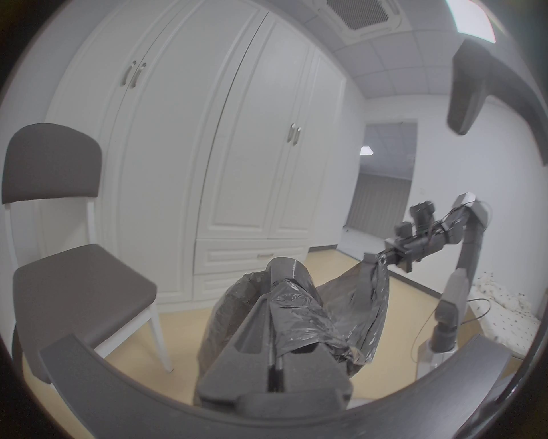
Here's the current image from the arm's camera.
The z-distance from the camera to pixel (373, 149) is 148.1 in.
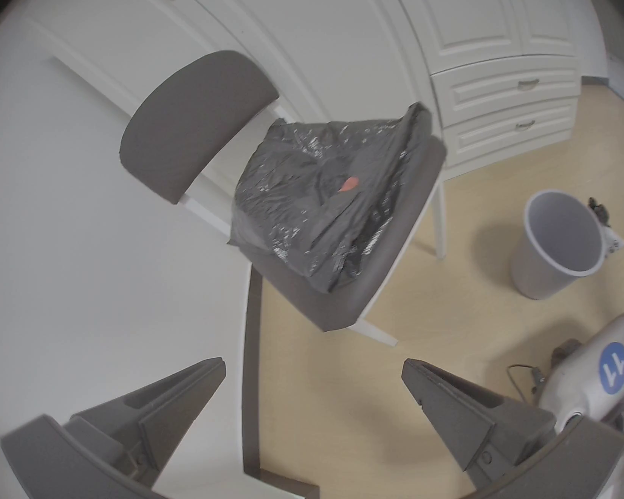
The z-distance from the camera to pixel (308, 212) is 9.6 in.
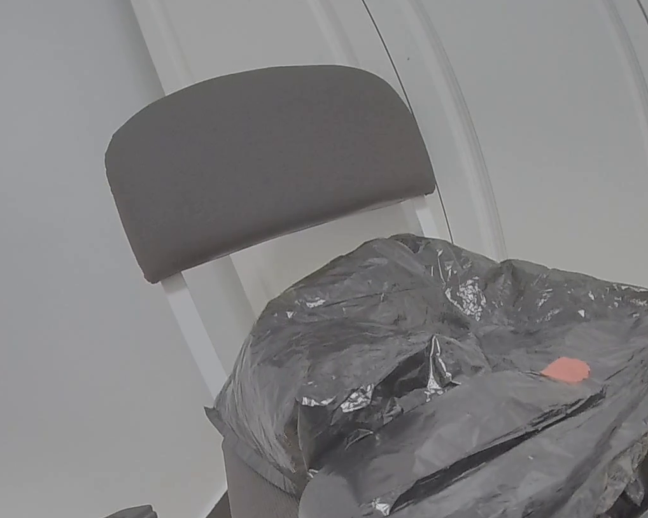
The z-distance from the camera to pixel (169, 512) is 19.8 in.
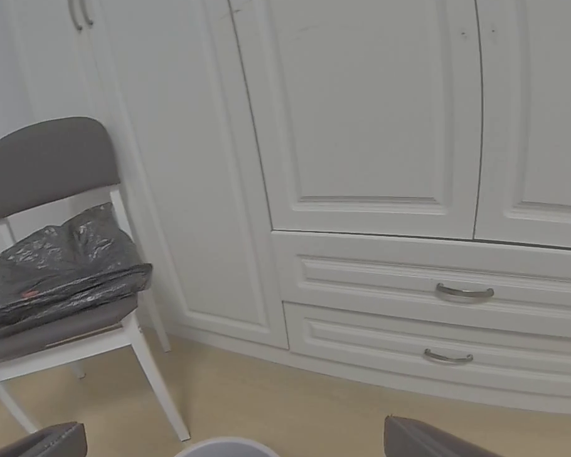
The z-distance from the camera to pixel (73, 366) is 35.0 in.
